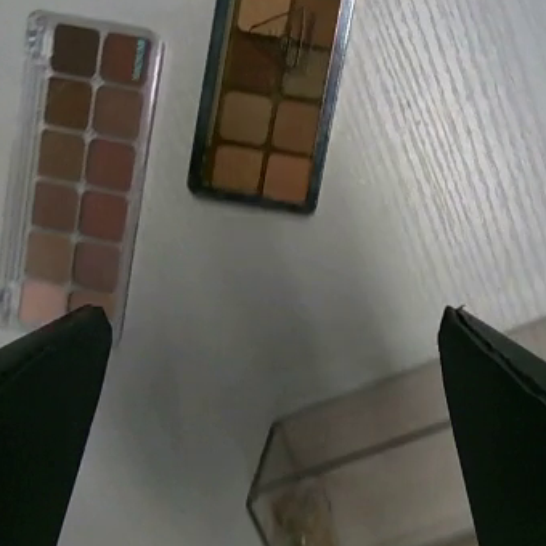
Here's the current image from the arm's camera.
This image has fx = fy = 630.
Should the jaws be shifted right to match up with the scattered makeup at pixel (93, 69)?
No.
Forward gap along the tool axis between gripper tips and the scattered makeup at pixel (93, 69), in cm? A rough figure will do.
About 13 centimeters.
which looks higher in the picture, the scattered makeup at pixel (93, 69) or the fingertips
The scattered makeup at pixel (93, 69).
